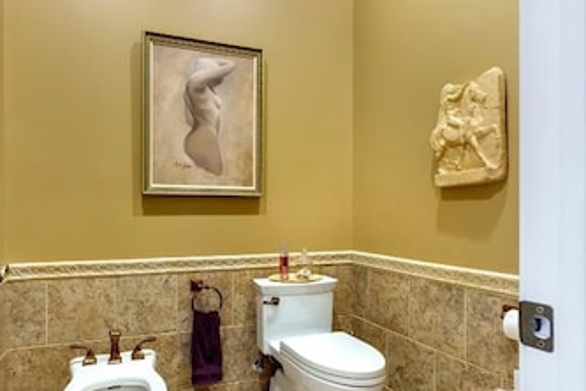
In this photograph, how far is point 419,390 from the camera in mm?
1891

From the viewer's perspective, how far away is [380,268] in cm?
217

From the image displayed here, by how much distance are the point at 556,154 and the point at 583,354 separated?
0.73 feet

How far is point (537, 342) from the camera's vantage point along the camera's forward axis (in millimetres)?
539

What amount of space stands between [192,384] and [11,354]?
820mm

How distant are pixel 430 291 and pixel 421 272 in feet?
0.31

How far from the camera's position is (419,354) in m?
1.91

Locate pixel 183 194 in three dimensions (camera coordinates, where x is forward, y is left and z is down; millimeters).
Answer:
(1960, 549, 1)

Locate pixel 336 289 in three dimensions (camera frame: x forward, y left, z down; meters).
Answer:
(2.32, -0.22, 0.53)

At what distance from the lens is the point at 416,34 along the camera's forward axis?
2.03 m

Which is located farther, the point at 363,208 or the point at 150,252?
the point at 363,208

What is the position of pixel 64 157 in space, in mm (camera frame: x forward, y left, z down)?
(1735, 1043, -169)

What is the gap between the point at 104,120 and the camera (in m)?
1.82

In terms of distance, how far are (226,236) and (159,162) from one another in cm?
50

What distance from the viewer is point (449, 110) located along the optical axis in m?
1.82

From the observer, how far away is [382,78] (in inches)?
87.4

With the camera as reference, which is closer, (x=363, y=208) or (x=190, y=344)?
(x=190, y=344)

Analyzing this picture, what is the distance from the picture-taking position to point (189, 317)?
1.93 m

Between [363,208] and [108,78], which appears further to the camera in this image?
[363,208]

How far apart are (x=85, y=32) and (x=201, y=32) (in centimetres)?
55

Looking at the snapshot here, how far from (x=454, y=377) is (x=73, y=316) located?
1.63 metres
